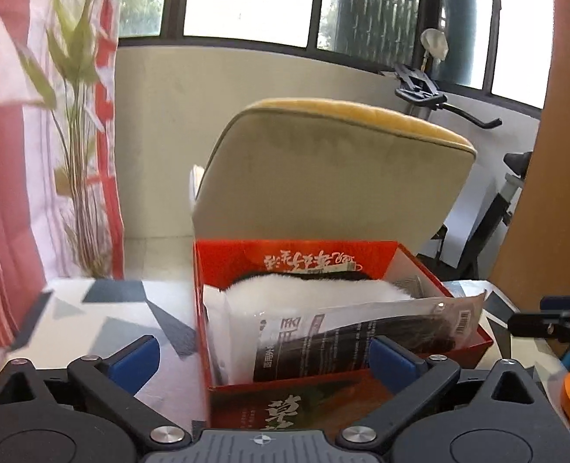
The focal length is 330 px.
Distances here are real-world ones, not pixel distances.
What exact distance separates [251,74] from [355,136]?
4.202 feet

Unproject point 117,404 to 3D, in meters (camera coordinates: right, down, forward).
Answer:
(-0.041, 0.042, 0.064)

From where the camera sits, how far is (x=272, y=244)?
17.01 inches

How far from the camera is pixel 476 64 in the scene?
4.708ft

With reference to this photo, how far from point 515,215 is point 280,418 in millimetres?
739

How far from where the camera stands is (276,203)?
0.460 metres

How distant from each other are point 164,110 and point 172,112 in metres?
0.042

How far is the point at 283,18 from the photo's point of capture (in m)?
1.501

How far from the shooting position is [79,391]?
74 millimetres

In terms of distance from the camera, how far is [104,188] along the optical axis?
69.4 cm

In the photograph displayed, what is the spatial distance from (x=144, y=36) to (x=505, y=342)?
6.004ft

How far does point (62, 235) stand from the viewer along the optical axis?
510mm

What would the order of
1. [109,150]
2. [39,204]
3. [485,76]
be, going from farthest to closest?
1. [485,76]
2. [109,150]
3. [39,204]

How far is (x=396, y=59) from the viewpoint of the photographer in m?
1.788

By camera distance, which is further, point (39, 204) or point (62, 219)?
point (62, 219)

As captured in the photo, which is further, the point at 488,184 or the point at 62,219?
the point at 488,184

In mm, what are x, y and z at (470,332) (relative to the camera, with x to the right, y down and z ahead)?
(196, 99, 288)

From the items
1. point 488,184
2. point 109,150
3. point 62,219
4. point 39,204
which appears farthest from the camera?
point 488,184

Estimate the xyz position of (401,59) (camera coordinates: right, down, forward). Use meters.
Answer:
(0.757, -1.120, 1.792)

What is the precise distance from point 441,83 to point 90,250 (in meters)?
1.993

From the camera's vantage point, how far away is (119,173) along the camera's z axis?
58.06 inches

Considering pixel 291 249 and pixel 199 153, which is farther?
pixel 199 153

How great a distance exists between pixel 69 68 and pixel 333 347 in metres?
0.615
